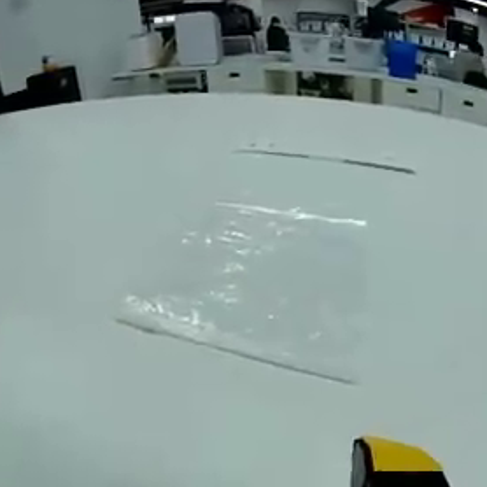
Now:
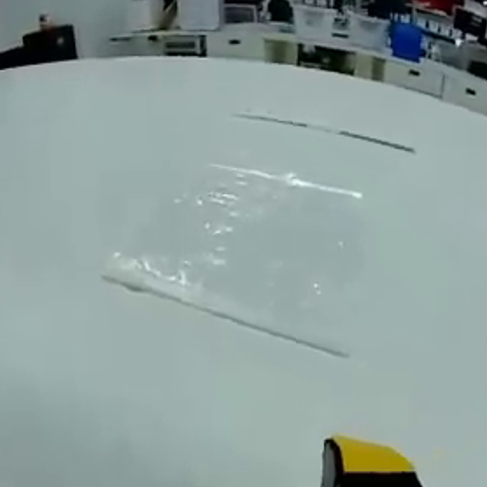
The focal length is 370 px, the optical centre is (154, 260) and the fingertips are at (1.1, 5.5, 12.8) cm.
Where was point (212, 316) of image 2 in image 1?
[225, 354]
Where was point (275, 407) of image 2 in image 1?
[287, 439]
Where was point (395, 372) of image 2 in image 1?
[404, 394]
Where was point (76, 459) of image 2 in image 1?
out of view
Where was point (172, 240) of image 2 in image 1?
[181, 280]
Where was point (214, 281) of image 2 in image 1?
[226, 319]
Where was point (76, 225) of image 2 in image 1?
[87, 269]
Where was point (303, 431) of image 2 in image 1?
[315, 460]
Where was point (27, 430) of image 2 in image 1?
[37, 466]
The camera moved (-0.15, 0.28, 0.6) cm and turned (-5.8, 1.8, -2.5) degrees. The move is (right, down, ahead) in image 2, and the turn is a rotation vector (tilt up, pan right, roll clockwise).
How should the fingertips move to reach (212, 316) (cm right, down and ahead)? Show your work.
Same point in image 1: (225, 354)
Lens distortion: small
Corrected for the turn = (225, 354) rotated by (5.8, -1.8, 2.5) degrees = (208, 317)
Shift in x = 208 - 212 = -4 px, too small to triangulate
Depth by eye ≈ 23.1 cm
Right of the camera = (x - centre x) × depth / focal length = (212 - 154) × 23.1 / 370 = 3.6 cm
Down from the camera = (y - centre y) × depth / focal length = (316 - 260) × 23.1 / 370 = 3.5 cm
From the fingertips = (right, down, depth) - fingertips = (3.6, 3.5, 23.1) - (1.1, 5.5, 12.8) = (2.5, -2.0, 10.3) cm
Between the fingers? no
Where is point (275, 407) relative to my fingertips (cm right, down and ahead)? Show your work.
Same point in image 1: (287, 439)
Lens distortion: too large to triangulate
Depth by eye ≈ 17.6 cm
Right of the camera ≈ 6.4 cm
Down from the camera ≈ 7.7 cm
From the fingertips = (right, down, depth) - fingertips = (6.4, 7.7, 17.6) - (1.1, 5.5, 12.8) = (5.3, 2.2, 4.8) cm
Between the fingers? no
